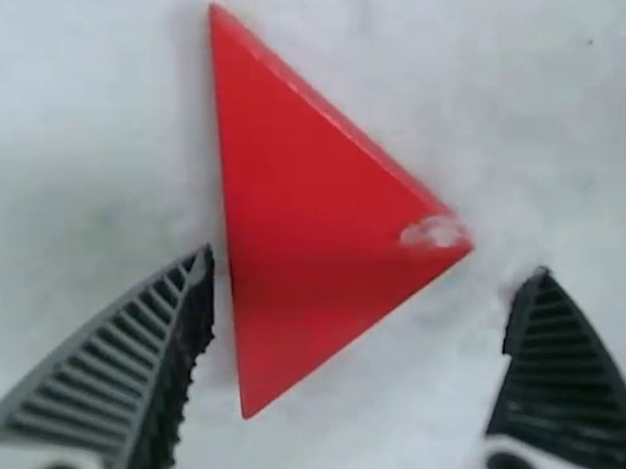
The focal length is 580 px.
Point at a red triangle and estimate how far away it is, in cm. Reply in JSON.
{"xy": [334, 232], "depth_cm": 11.0}
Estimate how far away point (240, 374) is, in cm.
12.9
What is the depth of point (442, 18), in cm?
9.9
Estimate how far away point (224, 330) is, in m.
0.133
